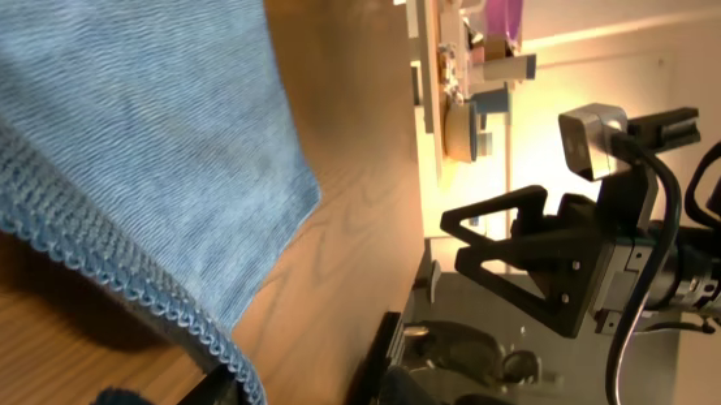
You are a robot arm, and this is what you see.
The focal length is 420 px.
The Euclidean distance from the gripper fingertips to the cloth at x=91, y=121 is 13.7 centimeters.
